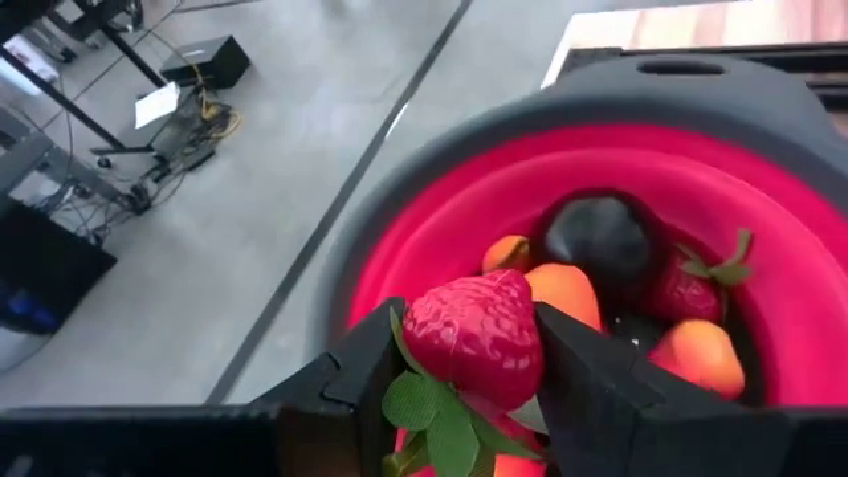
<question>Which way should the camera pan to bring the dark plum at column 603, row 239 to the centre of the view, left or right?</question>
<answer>right</answer>
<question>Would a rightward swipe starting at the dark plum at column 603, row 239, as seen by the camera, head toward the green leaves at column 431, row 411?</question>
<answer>no</answer>
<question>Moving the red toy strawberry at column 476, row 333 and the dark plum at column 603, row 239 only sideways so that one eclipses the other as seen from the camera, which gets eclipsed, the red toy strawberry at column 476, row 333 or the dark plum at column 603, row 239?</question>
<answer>the dark plum</answer>
